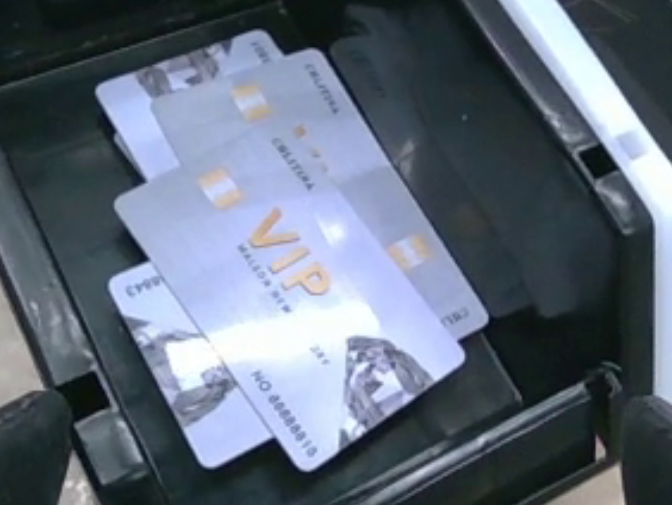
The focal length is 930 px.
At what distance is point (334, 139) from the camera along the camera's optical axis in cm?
26.0

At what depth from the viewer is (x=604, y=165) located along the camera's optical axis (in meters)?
0.191

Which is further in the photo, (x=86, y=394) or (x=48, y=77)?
(x=48, y=77)

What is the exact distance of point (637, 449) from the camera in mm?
137

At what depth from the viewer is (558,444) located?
0.667 ft

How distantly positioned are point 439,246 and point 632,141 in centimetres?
7.1

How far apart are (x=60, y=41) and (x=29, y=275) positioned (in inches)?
4.39

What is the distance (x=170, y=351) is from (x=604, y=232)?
106mm

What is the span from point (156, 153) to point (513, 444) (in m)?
0.122

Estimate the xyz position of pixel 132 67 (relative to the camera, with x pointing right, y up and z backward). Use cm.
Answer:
(-5.7, 5.1, -26.4)

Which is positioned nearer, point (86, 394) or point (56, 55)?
point (86, 394)

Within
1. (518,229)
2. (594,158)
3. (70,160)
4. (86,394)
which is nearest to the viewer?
(86,394)

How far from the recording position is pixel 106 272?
0.236 metres

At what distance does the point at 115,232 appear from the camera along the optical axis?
24.1cm

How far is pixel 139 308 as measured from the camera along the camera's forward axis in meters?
0.231

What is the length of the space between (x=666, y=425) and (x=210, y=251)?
139 mm

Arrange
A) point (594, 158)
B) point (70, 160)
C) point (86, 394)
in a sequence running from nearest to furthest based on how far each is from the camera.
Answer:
point (86, 394)
point (594, 158)
point (70, 160)

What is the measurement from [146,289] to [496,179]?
0.296 ft

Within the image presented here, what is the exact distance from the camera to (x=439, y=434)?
0.764 ft

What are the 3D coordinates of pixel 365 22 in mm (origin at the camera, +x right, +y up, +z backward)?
(8, 60, -245)

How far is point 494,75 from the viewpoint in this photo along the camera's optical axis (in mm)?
203

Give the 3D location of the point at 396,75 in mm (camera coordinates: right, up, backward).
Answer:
(16, 46, -242)

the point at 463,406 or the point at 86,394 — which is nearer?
the point at 86,394
